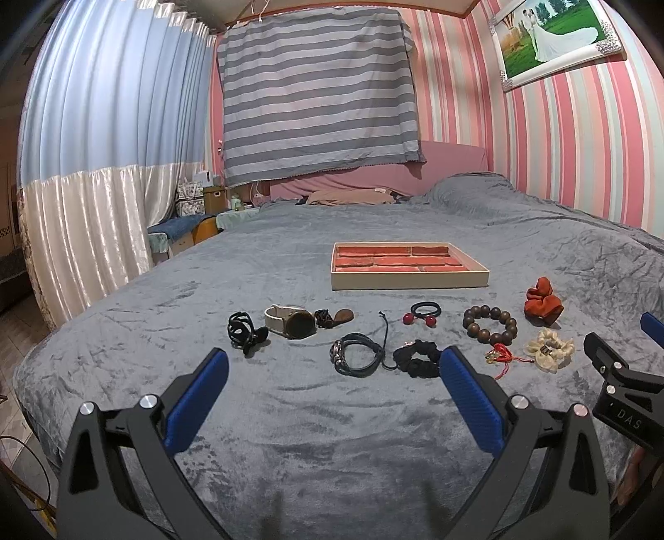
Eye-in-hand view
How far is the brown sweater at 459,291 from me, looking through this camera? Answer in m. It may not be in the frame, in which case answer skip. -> skip
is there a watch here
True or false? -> true
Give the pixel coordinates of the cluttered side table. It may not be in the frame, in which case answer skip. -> 181,227
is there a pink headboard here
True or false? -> true
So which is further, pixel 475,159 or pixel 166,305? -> pixel 475,159
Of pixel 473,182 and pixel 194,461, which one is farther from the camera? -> pixel 473,182
